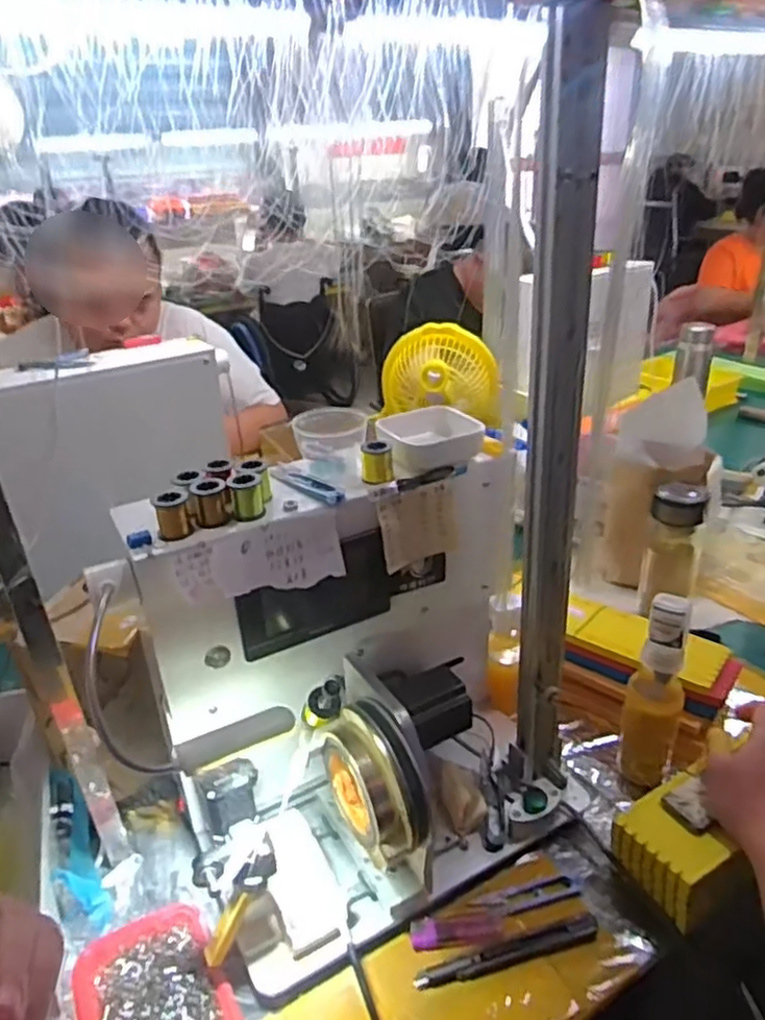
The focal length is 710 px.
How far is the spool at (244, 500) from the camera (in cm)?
56.1
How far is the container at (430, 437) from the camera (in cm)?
64.6
